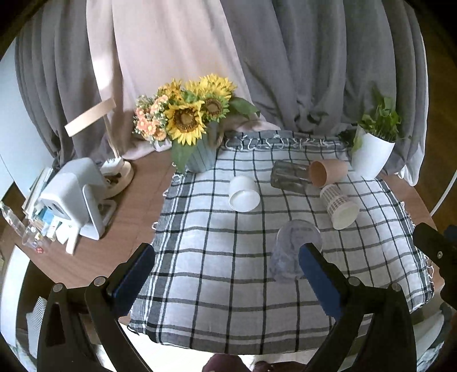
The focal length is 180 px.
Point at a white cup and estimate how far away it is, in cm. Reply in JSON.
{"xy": [243, 190], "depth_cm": 36.0}
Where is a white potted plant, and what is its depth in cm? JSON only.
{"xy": [365, 147], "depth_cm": 38.0}
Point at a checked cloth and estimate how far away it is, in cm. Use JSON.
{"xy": [210, 293], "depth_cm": 27.5}
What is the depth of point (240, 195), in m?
0.371
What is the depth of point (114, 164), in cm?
52.4
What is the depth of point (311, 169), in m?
0.440
